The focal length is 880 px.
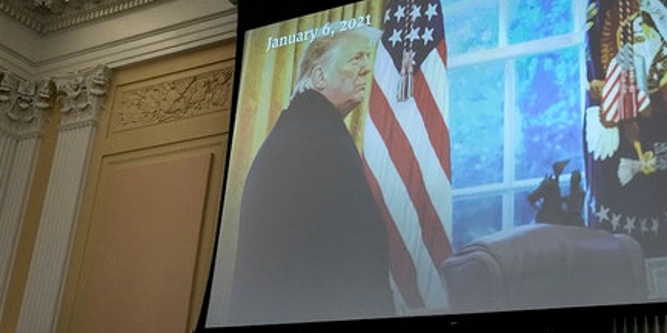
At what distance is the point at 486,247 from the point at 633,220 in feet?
3.13

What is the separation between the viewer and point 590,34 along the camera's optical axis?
5.74m

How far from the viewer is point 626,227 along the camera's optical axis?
5.10 meters

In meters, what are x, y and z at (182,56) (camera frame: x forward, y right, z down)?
(8.63, -1.47, -1.08)

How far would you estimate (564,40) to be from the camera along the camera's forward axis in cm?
584

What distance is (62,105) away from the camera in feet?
30.2

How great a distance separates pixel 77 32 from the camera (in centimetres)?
948

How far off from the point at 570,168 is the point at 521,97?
667 mm

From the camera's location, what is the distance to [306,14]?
734 cm

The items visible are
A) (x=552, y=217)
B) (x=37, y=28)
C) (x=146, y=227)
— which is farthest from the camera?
(x=37, y=28)

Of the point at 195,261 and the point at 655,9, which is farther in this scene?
the point at 195,261

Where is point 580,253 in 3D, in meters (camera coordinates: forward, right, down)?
(5.19, 1.48, 0.53)

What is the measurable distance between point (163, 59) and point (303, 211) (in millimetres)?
2950

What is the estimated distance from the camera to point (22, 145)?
9.23m

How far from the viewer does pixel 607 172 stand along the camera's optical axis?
17.4 feet

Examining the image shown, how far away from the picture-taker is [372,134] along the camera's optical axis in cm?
649

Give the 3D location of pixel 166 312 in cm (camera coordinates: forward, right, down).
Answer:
(743, -138, 121)

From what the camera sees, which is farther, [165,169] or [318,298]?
[165,169]

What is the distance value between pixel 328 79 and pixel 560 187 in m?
2.23

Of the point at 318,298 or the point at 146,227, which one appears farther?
the point at 146,227

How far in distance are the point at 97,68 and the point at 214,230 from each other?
2.56 metres

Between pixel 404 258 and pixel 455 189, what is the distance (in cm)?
58

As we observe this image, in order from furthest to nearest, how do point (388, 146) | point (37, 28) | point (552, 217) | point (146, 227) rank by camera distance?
point (37, 28)
point (146, 227)
point (388, 146)
point (552, 217)
